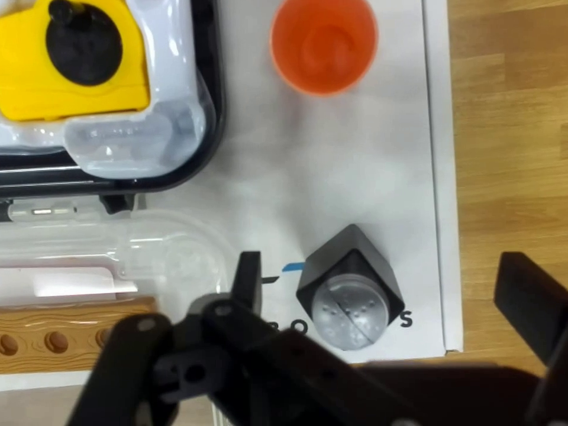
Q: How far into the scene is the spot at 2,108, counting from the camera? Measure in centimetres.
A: It's about 17.9 cm away.
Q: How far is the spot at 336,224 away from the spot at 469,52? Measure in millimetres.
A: Somewhere around 173 mm.
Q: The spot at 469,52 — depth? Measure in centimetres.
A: Maybe 30.1 cm.
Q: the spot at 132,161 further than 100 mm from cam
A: yes
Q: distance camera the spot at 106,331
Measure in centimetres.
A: I'd say 24.1 cm.
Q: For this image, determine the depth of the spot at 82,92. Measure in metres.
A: Close to 0.174 m.
